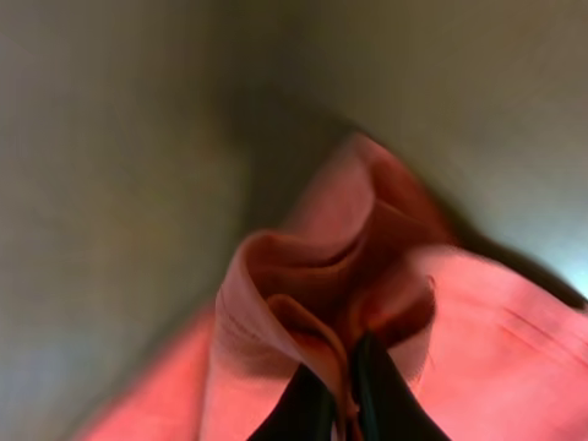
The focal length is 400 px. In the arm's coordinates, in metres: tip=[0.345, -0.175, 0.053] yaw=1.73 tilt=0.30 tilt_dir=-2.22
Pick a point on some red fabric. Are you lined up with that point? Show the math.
Red fabric: at (524, 369)
Going straight down, the gripper lands at: (374, 283)
Gap right in the picture ≈ 0.056 m
Gap up in the picture ≈ -0.033 m
Picture right, in the arm's axes = (cos(yaw), sin(yaw)) = (cos(1.73), sin(1.73)) = (-0.159, 0.987)
Picture up, in the arm's axes = (-sin(yaw), cos(yaw)) = (-0.987, -0.159)
Move = gap right * picture right + gap up * picture up = 0.056 * (-0.159, 0.987) + (-0.033) * (-0.987, -0.159) = (0.024, 0.061) m
New position = tip + move = (0.345, -0.175) + (0.024, 0.061) = (0.369, -0.114) m
Distance to move = sqrt(0.024^2 + 0.061^2) = 0.066 m
Lined up (within 0.02 m)? 0.066 >= 0.02, so no
